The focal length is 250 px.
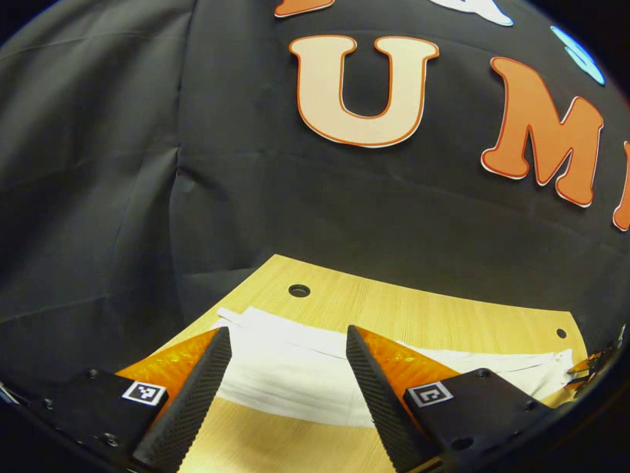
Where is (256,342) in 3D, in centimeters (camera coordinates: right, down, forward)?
(-11.3, 24.8, 44.7)

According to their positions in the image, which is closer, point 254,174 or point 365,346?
point 365,346

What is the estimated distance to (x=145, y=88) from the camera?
15.97 inches

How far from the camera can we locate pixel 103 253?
46.5cm

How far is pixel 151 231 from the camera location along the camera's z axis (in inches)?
22.77

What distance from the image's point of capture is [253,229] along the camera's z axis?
0.74m

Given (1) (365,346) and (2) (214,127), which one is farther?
(2) (214,127)

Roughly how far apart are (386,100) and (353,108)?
7.9cm

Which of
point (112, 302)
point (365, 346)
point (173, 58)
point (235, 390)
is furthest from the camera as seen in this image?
point (112, 302)

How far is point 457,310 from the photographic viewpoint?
0.61 metres

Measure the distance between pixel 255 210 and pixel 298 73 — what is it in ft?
1.50

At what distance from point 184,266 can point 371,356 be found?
72.8cm

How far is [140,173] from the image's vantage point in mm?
507

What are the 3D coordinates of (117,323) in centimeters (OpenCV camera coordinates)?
(-58.0, 31.1, 51.6)

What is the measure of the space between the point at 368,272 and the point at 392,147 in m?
0.41

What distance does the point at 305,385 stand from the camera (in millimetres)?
361

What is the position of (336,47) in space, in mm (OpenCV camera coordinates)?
(65, -477, 395)

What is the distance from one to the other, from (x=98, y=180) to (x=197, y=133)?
30.6 cm

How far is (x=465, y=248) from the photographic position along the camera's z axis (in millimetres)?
548

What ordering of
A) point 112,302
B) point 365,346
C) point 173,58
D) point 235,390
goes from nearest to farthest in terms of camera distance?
1. point 365,346
2. point 235,390
3. point 173,58
4. point 112,302

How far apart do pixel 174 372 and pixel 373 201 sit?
0.57 metres

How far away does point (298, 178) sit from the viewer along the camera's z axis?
0.64m

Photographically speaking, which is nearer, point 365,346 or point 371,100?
point 365,346
